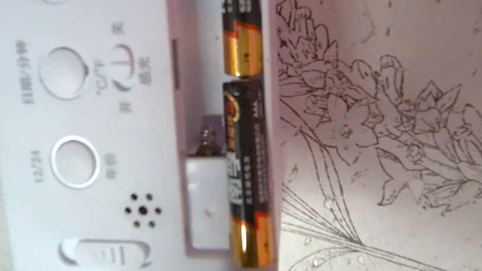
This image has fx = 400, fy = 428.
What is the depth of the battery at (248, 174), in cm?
9.9
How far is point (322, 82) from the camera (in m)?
0.140
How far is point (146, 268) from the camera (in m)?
0.108
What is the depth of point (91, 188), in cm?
10.6
